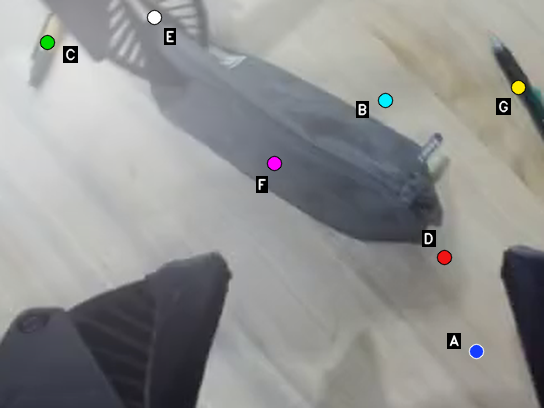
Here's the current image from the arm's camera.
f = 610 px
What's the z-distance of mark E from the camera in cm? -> 41.3
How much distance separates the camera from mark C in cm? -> 52.1
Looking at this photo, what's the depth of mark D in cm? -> 42.9
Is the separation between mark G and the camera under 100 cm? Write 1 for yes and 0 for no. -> 1
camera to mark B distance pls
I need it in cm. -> 46.2
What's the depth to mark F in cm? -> 40.6
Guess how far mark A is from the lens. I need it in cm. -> 41.1
